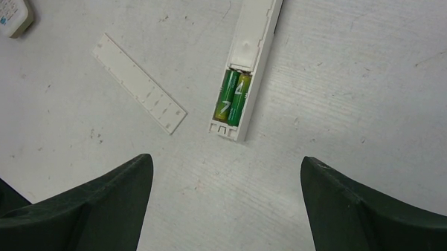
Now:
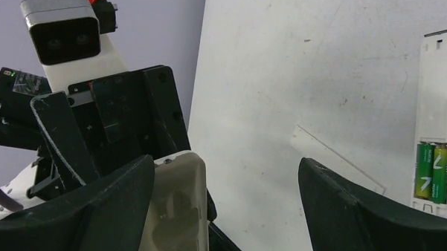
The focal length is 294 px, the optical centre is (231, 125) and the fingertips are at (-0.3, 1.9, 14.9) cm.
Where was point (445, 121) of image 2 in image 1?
[253, 51]
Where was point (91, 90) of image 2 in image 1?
out of view
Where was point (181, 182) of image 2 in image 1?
out of view
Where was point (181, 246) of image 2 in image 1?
out of view
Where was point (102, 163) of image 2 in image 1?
out of view
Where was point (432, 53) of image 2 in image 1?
out of view
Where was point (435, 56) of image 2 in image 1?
out of view
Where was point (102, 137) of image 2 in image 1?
out of view
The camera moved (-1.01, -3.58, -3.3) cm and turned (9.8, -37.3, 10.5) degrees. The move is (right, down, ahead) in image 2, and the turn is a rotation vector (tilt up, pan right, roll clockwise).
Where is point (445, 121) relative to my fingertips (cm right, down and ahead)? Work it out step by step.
In image 1: (253, 51)
Lens distortion: small
With the camera's turn undone = (253, 51) rotated by (-9.8, 37.3, -10.5) degrees = (470, 65)
Parallax in y = 65 - 121 = -56 px
Pixels from centre = 65 - 125 = -60 px
Depth = (focal length * move down - pixels from centre * move ahead) / parallax = (294 * (-3.58) - (-60) * (-3.3)) / (-56) = (-1052.52 - 198) / (-56) = -1250.52 / (-56) = 22.3 cm
Right of the camera ~ 16.5 cm
Down from the camera ~ -0.4 cm
Offset = (right, down, depth) - fingertips = (16.5, -0.4, 22.3) - (-0.3, 1.9, 14.9) = (16.8, -2.3, 7.4) cm
If I closed now, would that point be between the fingertips? no
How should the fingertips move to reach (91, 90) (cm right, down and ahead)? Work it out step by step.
In image 1: out of view, so can't triangulate
Depth ~ 21.6 cm
Right of the camera ~ -10.4 cm
Down from the camera ~ -2.7 cm
Offset = (right, down, depth) - fingertips = (-10.4, -2.7, 21.6) - (-0.3, 1.9, 14.9) = (-10.1, -4.6, 6.7) cm
If I closed now, would that point be between the fingertips? no
